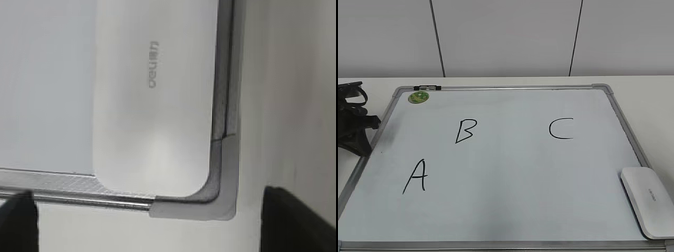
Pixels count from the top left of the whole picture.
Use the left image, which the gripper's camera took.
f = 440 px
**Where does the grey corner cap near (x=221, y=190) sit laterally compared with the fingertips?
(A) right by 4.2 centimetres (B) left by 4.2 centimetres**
(A)

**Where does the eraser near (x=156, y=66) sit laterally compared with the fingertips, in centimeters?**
Right by 0.8 centimetres.

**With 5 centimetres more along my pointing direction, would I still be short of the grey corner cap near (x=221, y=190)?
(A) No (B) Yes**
(B)

